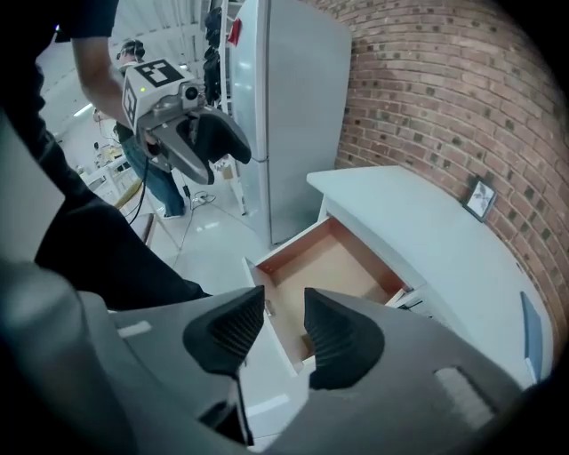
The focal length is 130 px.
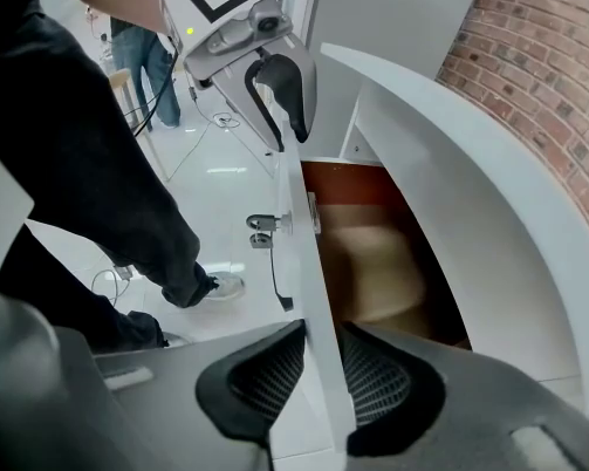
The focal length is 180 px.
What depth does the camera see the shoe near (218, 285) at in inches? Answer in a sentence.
Along the camera's viewing axis, the shoe near (218, 285) is 27.2 inches out.
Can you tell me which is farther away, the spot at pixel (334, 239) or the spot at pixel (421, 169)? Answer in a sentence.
From the camera's viewpoint, the farther of the spot at pixel (334, 239) and the spot at pixel (421, 169) is the spot at pixel (334, 239).
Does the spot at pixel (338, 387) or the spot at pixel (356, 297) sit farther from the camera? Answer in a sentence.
Depth comparison of the spot at pixel (338, 387) and the spot at pixel (356, 297): the farther is the spot at pixel (356, 297).
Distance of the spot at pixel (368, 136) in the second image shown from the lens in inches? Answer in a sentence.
The photo places the spot at pixel (368, 136) in the second image shown at a depth of 7.3 inches.
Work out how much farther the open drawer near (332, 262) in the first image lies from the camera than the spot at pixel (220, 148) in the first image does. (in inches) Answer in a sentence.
From the viewpoint, the open drawer near (332, 262) in the first image is farther than the spot at pixel (220, 148) in the first image by approximately 9.4 inches.
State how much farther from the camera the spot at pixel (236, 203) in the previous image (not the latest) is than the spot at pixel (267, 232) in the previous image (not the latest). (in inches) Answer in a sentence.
Along the optical axis, the spot at pixel (236, 203) in the previous image (not the latest) is offset behind the spot at pixel (267, 232) in the previous image (not the latest) by 20.6 inches.
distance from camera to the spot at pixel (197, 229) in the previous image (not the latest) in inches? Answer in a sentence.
The estimated depth of the spot at pixel (197, 229) in the previous image (not the latest) from the camera is 43.3 inches.
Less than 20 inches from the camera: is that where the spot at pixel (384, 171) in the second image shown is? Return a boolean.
true
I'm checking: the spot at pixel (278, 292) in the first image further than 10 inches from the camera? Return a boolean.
true
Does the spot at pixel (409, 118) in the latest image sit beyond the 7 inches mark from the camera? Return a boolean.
false
